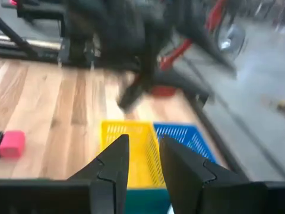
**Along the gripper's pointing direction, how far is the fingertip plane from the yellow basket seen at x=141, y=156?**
256 mm

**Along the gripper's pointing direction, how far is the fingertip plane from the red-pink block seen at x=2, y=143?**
196 mm

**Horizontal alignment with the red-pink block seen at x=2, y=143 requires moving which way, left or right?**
left

